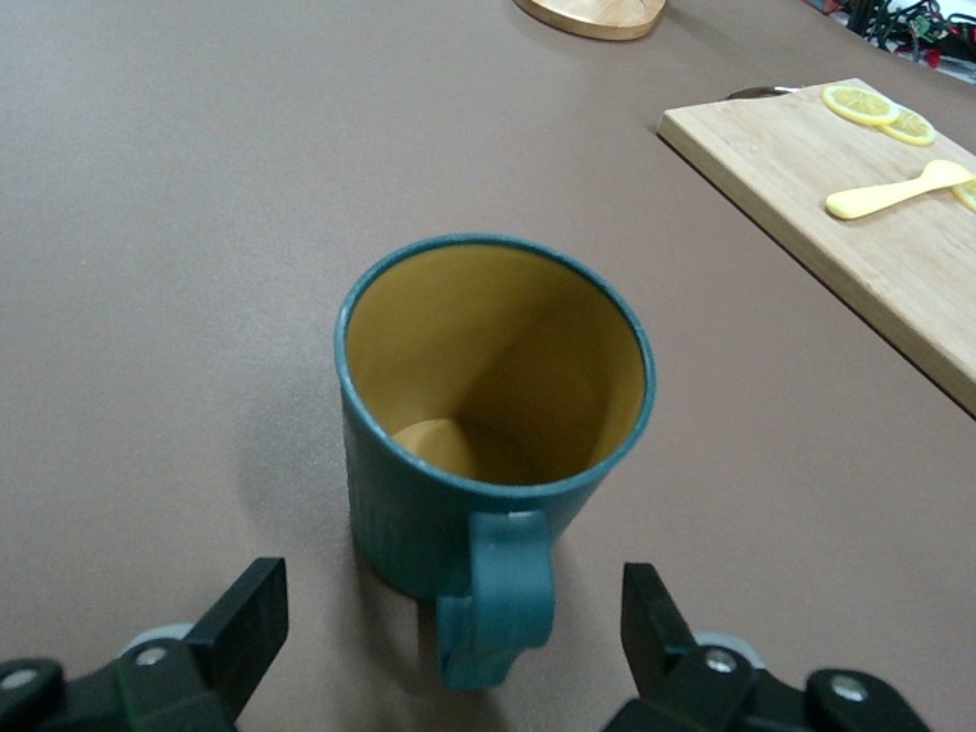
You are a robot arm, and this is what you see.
What is the length of the cup at (496, 366) at its widest or tallest, whichever is longer? Somewhere around 11.8 cm.
Between the cup at (496, 366) and the wooden cutting board at (778, 153), what's the distance? 31.1 cm or so.
Find the true width of the cup at (496, 366). Best guess: 6.1 cm.
Depth of the wooden cutting board at (778, 153) from the viewer? About 40.6 cm from the camera.
How far is the cup at (496, 366) from me, looking through this camera? It's roughly 21.6 cm from the lens.
